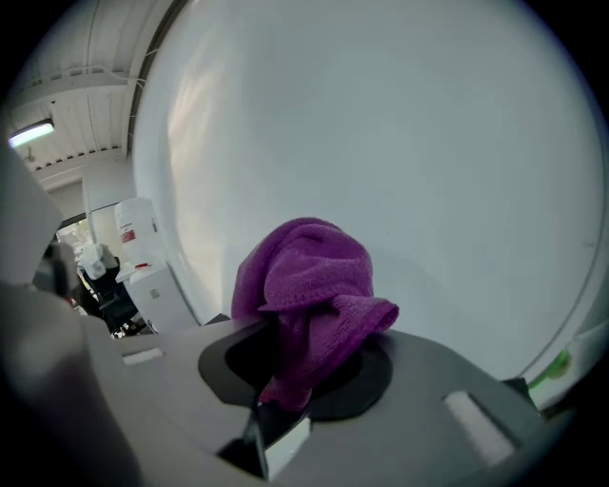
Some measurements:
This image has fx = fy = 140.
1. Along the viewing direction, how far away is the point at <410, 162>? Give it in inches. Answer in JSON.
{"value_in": 3.6}
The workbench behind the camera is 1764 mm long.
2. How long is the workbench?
The workbench is 1764 mm long.
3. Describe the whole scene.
A gripper holds a bunched-up purple cloth in front of a large, smooth, pale surface. To the left, part of a room is visible, with a lit ceiling light and some white box-like objects. The view is strongly curved by a wide-angle lens, with dark corners.
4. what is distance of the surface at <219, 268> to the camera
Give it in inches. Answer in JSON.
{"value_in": 12.0}
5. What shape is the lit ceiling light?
It is a long, narrow bar.
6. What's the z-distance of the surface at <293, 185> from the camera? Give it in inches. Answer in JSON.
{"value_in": 5.9}
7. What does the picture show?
It shows a wide-angle view of a gripper holding a crumpled purple cloth against a pale surface.
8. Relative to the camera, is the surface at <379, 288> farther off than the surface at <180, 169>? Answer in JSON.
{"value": false}
